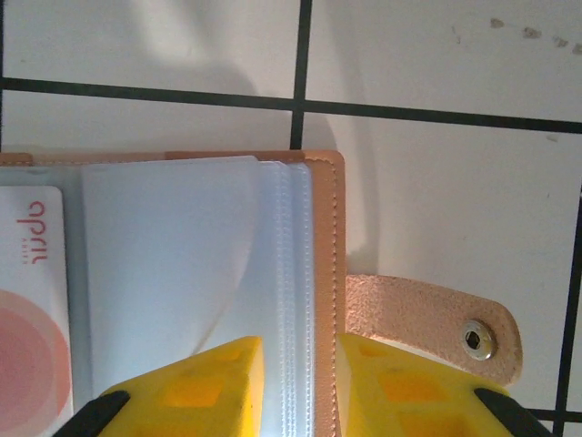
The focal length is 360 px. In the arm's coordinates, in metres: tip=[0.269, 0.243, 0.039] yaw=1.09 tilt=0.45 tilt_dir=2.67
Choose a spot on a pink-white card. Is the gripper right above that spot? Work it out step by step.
Pink-white card: at (35, 355)
Going straight down, the gripper lands at: (298, 328)
Offset right in the image ≈ -0.084 m
Offset up in the image ≈ -0.008 m
Image right, in the arm's axes = (cos(yaw), sin(yaw)) = (cos(1.09), sin(1.09)) = (0.462, 0.887)
Image up, in the arm's axes = (-sin(yaw), cos(yaw)) = (-0.887, 0.462)
Move = offset right × image right + offset up × image up = -0.084 × (0.462, 0.887) + (-0.008) × (-0.887, 0.462) = (-0.032, -0.078) m
Goal = tip + move = (0.269, 0.243) + (-0.032, -0.078) = (0.237, 0.165) m
Length of the move = √((-0.032)² + (-0.078)²) = 0.084 m
Lined up (within 0.02 m)? 0.084 ≥ 0.02, so no
